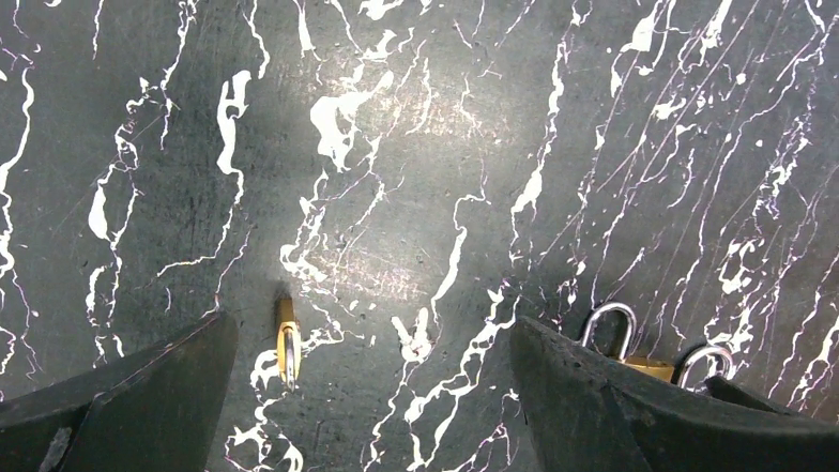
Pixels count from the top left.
> What's the approach-axis offset to the padlock at (711, 350) from the fingertips, in m?
About 0.091 m
> What is the lateral distance, with direction, from the gripper tips to the padlock at (711, 350), in m?
0.260 m to the right
